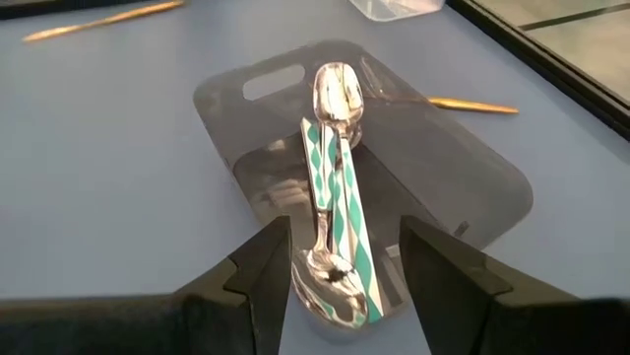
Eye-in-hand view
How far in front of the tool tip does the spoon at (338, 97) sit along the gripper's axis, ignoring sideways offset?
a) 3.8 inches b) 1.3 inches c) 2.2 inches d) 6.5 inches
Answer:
d) 6.5 inches
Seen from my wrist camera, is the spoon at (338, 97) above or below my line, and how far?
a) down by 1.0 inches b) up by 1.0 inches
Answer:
b) up by 1.0 inches
